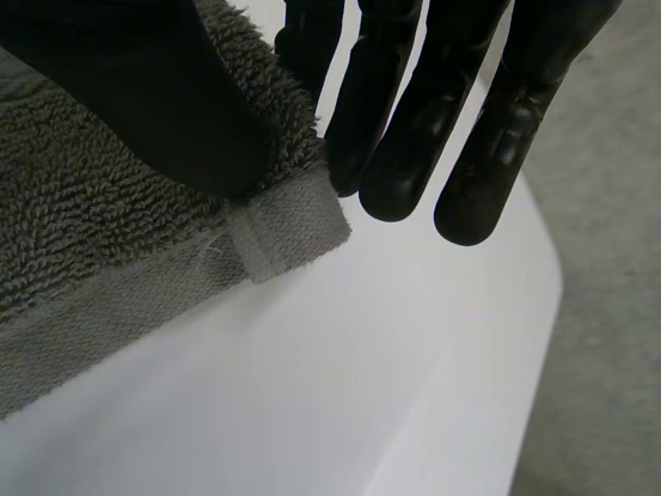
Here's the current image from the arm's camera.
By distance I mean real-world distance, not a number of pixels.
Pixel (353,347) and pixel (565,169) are 410 mm apart.
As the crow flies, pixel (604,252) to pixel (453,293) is 311 mm.
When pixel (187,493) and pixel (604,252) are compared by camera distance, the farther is pixel (604,252).
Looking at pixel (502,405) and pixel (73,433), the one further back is pixel (502,405).
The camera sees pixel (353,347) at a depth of 274 mm.
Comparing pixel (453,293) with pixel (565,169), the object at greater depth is pixel (565,169).
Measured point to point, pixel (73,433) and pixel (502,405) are 334 mm apart.
